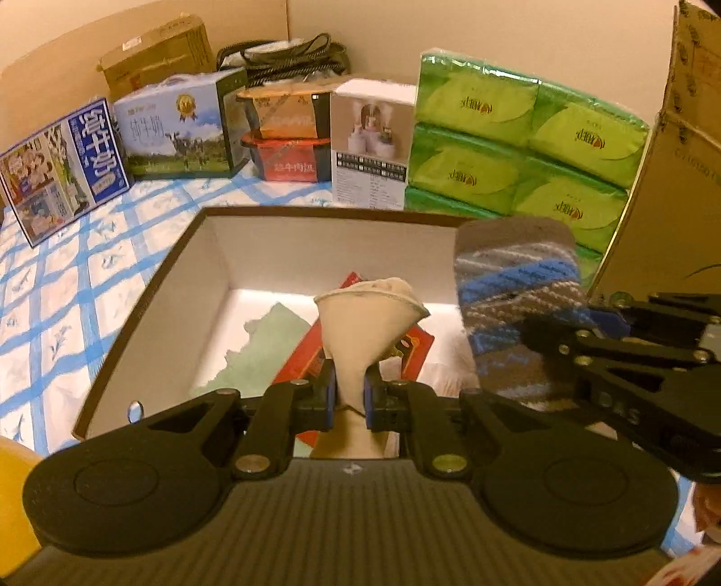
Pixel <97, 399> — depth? 16.6 cm
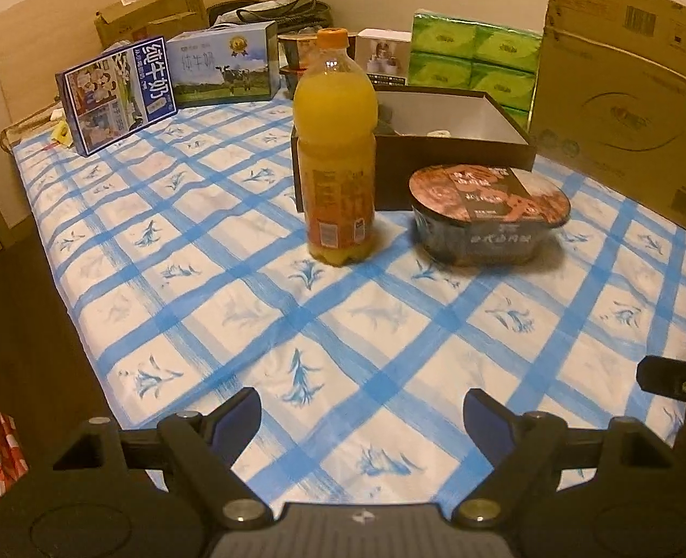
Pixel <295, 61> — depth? 90.0 cm
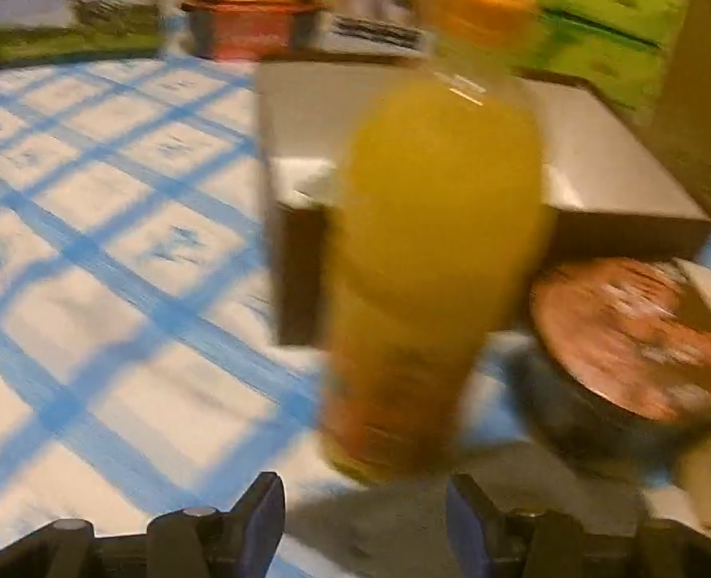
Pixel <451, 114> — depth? 20.6 cm
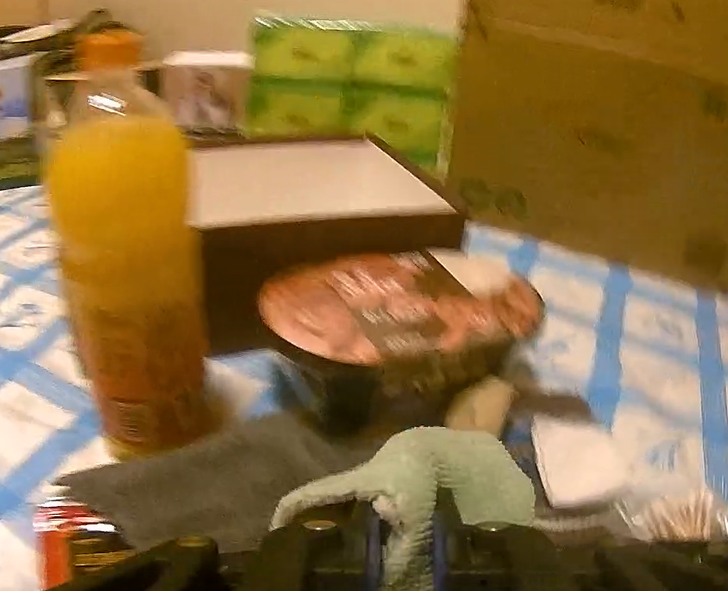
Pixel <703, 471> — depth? 39.1 cm
